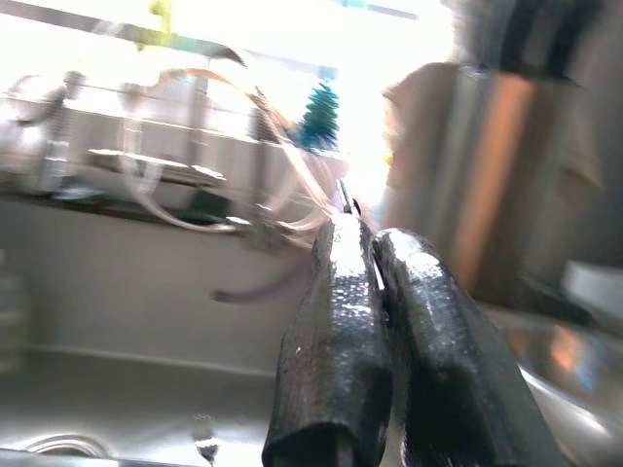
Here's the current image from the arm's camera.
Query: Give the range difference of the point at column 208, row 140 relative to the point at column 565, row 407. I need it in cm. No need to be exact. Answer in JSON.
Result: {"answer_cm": 38}
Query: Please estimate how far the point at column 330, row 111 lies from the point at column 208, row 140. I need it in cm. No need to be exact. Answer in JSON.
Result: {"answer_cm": 21}
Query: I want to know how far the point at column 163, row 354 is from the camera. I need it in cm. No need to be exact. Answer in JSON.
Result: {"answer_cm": 59}
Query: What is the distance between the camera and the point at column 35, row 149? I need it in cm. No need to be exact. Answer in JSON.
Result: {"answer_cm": 57}
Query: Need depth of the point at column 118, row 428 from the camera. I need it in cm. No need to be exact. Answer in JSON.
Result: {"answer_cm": 46}
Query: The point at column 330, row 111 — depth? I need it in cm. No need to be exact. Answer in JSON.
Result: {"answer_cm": 45}
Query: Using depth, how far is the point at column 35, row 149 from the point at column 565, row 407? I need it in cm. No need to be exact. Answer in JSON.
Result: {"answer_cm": 68}
